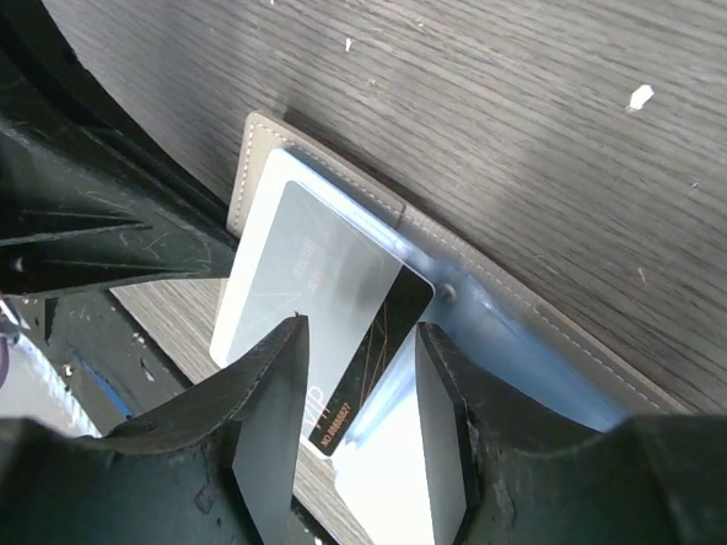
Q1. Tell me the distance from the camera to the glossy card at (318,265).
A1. 0.157 m

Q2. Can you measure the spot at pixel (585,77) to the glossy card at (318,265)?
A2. 0.085 m

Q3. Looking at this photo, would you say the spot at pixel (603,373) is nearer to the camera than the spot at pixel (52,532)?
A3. no

